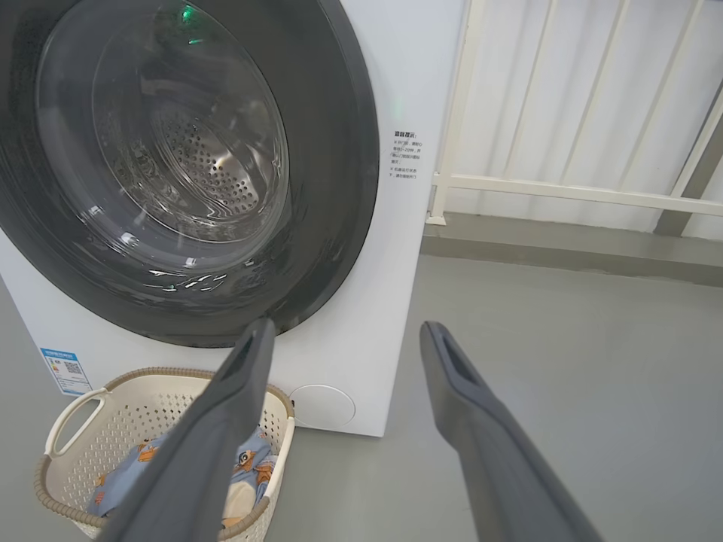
(1) Which object, the point at (32, 134) or the point at (326, 118), has more distance to the camera?
Solution: The point at (32, 134).
(2) Which object, the point at (591, 171) or the point at (13, 466), has more distance to the camera?
Solution: The point at (591, 171).
(3) Which object, the point at (134, 298) or the point at (167, 421), has more distance to the camera?
Solution: The point at (167, 421).
